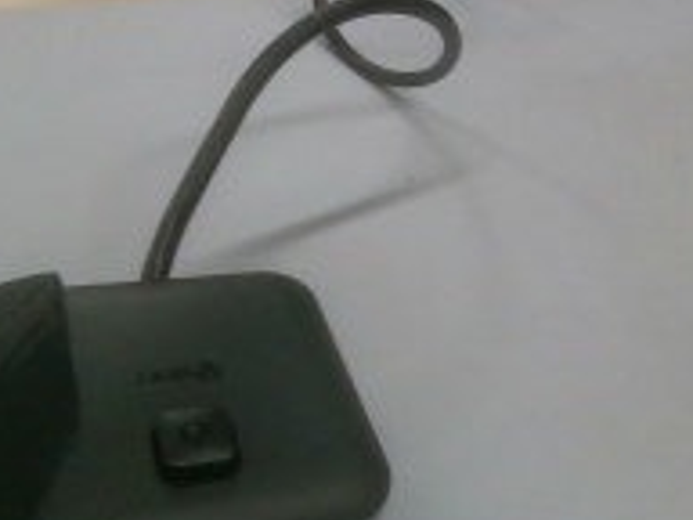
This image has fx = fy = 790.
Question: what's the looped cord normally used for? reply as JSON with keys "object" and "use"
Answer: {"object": "cable", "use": "carrying power or signals to or from a device"}

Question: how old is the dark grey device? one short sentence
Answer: The photo doesn't show how old it is, so I can't tell.

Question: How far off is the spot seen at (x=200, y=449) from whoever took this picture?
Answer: 0.120 m

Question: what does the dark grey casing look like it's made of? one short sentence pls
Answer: It looks like matte plastic.

